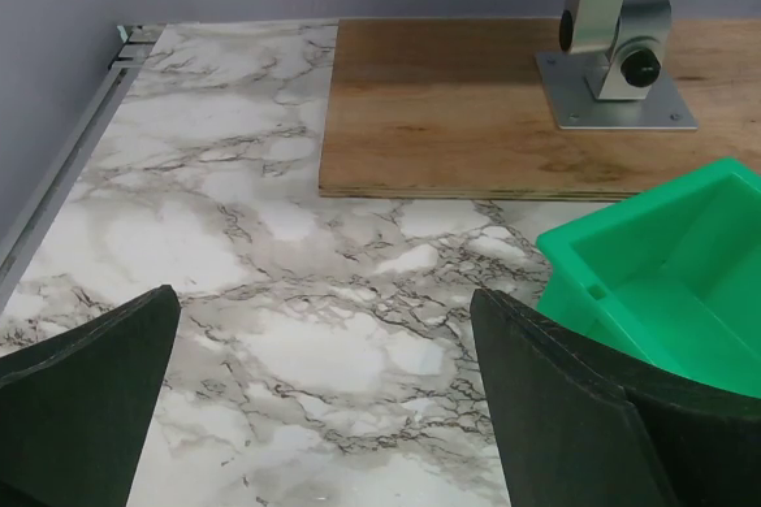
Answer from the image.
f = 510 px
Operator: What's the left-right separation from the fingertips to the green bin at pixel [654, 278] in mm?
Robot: 187 right
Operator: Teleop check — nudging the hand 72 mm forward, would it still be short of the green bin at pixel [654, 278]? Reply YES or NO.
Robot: YES.
